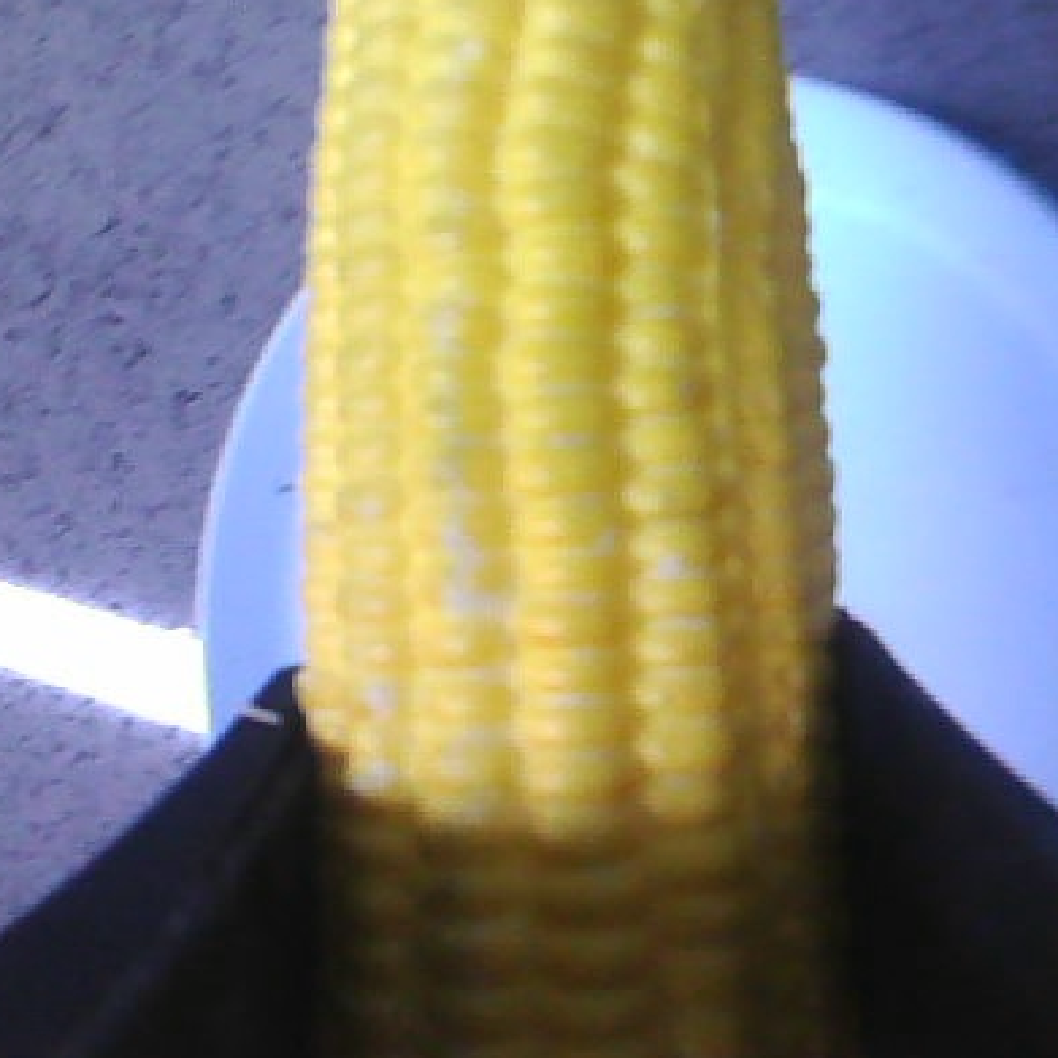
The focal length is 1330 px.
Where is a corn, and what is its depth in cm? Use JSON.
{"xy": [575, 547], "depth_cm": 9.2}
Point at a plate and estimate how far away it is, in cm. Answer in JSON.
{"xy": [1048, 537], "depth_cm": 19.7}
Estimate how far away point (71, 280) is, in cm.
33.0
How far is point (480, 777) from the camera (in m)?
0.09
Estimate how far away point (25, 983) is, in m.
0.07
